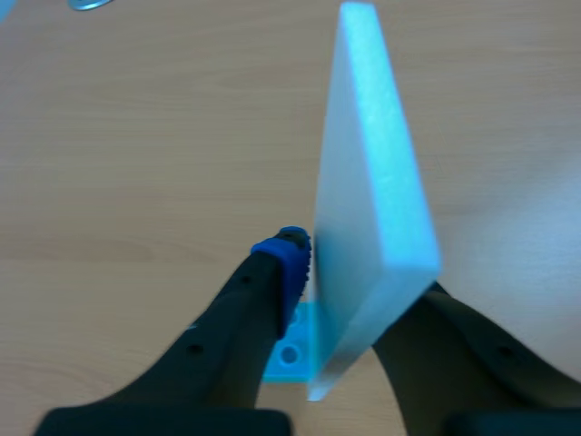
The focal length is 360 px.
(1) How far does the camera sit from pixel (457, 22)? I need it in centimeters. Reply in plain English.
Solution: I'd say 25.8 cm.
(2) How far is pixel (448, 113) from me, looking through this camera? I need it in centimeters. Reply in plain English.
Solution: Roughly 22.4 cm.
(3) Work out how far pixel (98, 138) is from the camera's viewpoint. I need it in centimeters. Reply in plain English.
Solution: 27.5 cm or so.
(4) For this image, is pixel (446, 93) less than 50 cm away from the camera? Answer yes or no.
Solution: Yes.
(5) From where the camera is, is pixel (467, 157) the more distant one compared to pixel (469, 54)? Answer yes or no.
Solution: No.
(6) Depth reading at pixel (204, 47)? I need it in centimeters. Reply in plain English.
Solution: 29.9 cm from the camera.
